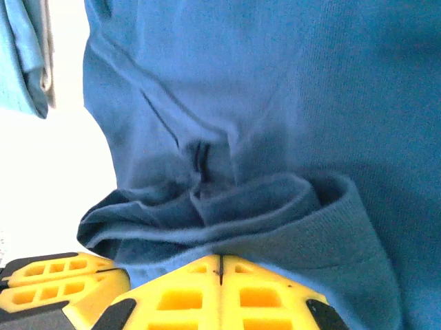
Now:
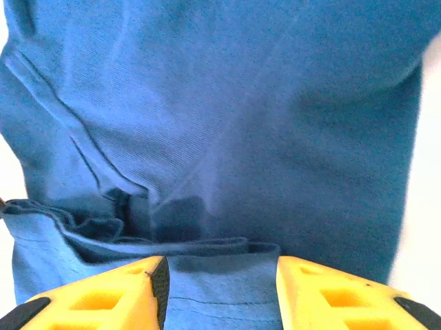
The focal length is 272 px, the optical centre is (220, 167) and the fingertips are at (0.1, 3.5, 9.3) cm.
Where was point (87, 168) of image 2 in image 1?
[165, 128]
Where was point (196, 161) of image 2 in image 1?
[275, 87]
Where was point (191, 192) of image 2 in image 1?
[272, 121]
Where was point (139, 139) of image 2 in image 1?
[213, 82]
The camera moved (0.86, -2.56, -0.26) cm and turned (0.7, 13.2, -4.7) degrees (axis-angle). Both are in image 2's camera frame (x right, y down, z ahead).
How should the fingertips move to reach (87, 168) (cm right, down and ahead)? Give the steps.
Same point in image 1: (165, 128)
Lens distortion: small
Without the rotation = (165, 128) rotated by (-0.7, -13.2, 4.7) degrees = (99, 121)
Disparity in y = 121 - 168 = -47 px
Pixels from centre = 121 - 167 = -46 px
Depth = (focal length * move down - pixels from centre * move ahead) / disparity = (272 * (-2.56) - (-46) * (-0.26)) / (-47) = (-696.32 - 11.96) / (-47) = -708.28 / (-47) = 15.1 cm
Right of the camera = (x - centre x) * depth / focal length = (87 - 220) * 15.1 / 272 = -7.4 cm
Down from the camera = (y - centre y) * depth / focal length = (168 - 167) * 15.1 / 272 = 0.1 cm
Offset = (right, down, depth) - fingertips = (-7.4, 0.1, 15.1) - (0.1, 3.5, 9.3) = (-7.5, -3.4, 5.8) cm
Would the fingertips close on that exact spot? no
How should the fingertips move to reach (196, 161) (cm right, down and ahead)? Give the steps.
Same point in image 1: (275, 87)
Lens distortion: small
Without the rotation = (275, 87) rotated by (-0.7, -13.2, 4.7) degrees = (218, 94)
Disparity in y = 94 - 161 = -67 px
Pixels from centre = 94 - 167 = -73 px
Depth = (focal length * move down - pixels from centre * move ahead) / disparity = (272 * (-2.56) - (-73) * (-0.26)) / (-67) = (-696.32 - 18.98) / (-67) = -715.3 / (-67) = 10.7 cm
Right of the camera = (x - centre x) * depth / focal length = (196 - 220) * 10.7 / 272 = -0.9 cm
Down from the camera = (y - centre y) * depth / focal length = (161 - 167) * 10.7 / 272 = -0.2 cm
Offset = (right, down, depth) - fingertips = (-0.9, -0.2, 10.7) - (0.1, 3.5, 9.3) = (-1.0, -3.7, 1.4) cm
Would the fingertips close on that exact spot? no
